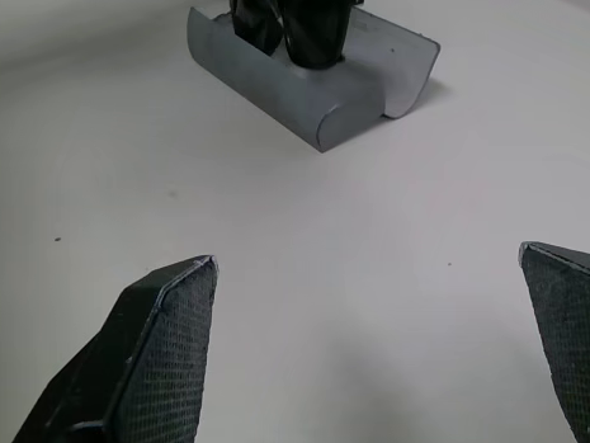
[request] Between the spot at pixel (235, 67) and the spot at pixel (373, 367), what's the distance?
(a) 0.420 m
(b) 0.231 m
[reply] (b) 0.231 m
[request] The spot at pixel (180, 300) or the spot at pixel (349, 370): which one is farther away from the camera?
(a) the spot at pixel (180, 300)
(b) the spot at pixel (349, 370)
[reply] (b) the spot at pixel (349, 370)
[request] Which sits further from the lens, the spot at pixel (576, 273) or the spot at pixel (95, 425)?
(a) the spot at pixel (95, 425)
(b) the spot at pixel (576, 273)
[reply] (b) the spot at pixel (576, 273)
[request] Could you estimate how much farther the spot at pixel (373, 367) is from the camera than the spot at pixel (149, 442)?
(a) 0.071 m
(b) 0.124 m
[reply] (b) 0.124 m
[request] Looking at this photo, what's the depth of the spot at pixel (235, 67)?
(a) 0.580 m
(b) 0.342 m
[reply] (b) 0.342 m
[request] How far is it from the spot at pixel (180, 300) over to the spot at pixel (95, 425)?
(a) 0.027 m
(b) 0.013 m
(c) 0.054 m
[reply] (a) 0.027 m
